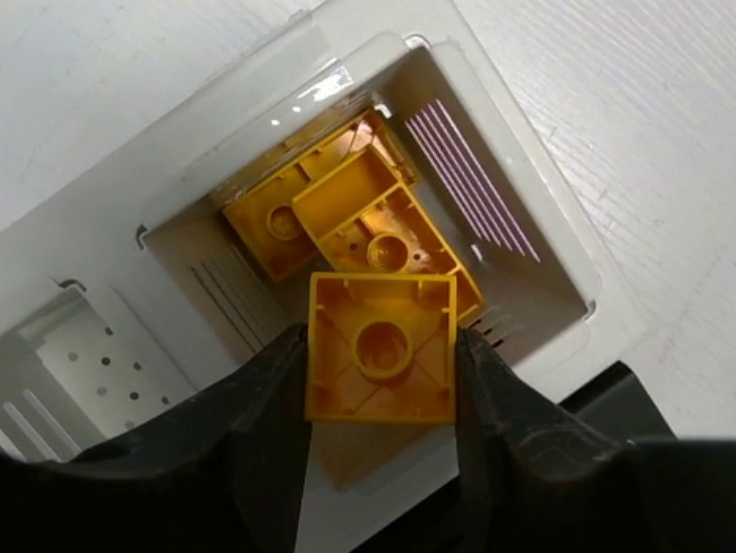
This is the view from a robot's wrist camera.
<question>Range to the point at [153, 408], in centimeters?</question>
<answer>Around 25.0 centimeters.</answer>
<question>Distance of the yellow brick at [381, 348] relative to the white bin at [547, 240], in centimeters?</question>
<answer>roughly 4.6 centimeters</answer>
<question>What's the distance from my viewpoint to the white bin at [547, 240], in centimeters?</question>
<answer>It's about 14.1 centimeters away.</answer>
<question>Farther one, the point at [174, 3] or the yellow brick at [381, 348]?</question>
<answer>The point at [174, 3] is further.</answer>
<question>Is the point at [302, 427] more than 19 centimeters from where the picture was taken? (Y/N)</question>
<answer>N</answer>
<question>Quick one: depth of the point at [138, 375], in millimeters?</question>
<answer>I'd say 248 millimeters.</answer>
